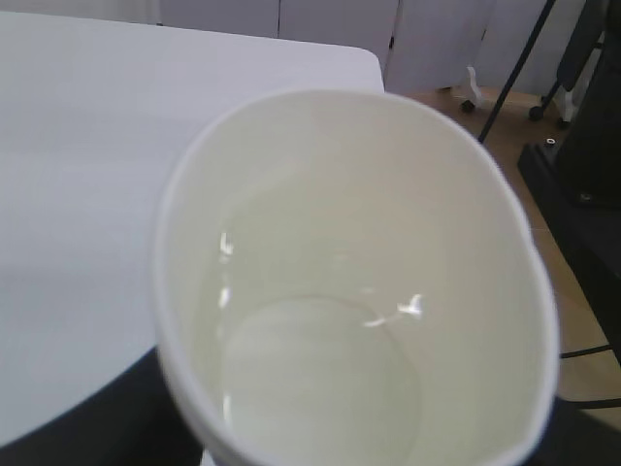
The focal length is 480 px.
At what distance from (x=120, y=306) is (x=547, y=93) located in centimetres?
220.2

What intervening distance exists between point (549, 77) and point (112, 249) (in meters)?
2.22

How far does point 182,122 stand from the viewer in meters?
0.43

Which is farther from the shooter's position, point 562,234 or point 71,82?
point 71,82

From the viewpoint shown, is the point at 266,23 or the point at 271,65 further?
the point at 266,23

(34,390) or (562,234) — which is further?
(562,234)

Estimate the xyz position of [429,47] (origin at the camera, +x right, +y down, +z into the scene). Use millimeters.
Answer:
(460, -660, 1862)

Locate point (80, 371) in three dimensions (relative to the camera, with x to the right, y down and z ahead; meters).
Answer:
(-0.119, 0.080, 0.249)

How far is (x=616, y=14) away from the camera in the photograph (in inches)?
11.60

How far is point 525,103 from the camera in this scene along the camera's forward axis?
219.0cm

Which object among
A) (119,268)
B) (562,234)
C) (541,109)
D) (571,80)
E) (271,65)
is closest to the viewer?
(119,268)

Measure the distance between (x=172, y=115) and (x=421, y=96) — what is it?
1.77 m

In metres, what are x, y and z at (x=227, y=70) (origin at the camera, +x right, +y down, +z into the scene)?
(-0.089, -0.157, 0.511)

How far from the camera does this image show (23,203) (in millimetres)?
333

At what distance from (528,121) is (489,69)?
284 mm

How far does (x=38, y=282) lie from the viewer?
0.29 meters

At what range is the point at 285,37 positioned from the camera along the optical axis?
1.69 metres

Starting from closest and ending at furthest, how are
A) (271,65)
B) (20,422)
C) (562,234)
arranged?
(20,422)
(562,234)
(271,65)

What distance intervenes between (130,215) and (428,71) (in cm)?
182.0

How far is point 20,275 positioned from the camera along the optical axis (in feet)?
0.95

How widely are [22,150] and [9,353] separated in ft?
0.61

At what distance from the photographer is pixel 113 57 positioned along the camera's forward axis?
502 millimetres

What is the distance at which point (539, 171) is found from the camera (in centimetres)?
39.1
